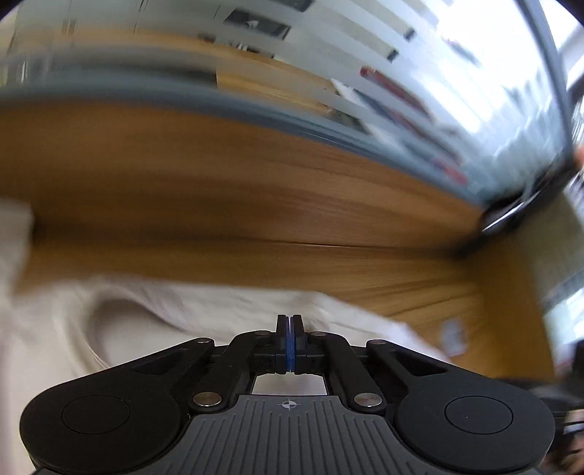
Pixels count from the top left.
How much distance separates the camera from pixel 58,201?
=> approximately 16.4 centimeters
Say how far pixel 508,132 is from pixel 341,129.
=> approximately 22.1 centimeters
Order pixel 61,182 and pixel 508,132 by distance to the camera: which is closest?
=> pixel 61,182
